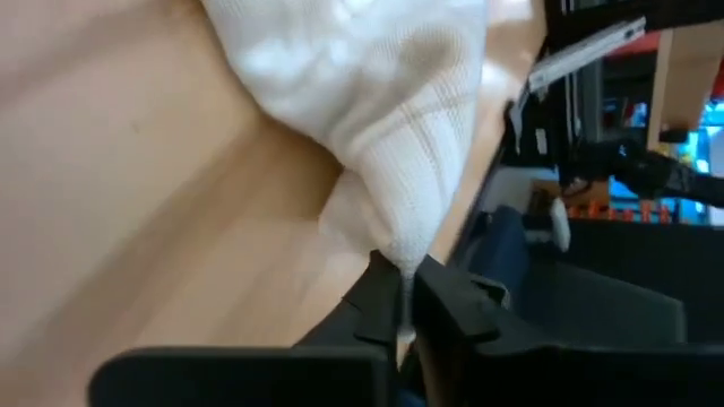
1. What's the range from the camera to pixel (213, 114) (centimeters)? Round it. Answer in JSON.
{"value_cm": 12}
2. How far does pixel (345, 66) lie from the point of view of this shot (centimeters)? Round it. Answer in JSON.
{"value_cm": 14}
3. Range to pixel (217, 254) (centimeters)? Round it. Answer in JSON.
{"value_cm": 13}
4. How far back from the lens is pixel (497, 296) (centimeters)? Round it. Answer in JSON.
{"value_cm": 25}
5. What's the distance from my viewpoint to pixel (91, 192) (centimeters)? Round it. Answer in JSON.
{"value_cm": 10}
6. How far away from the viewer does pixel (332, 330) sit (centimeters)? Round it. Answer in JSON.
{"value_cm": 6}
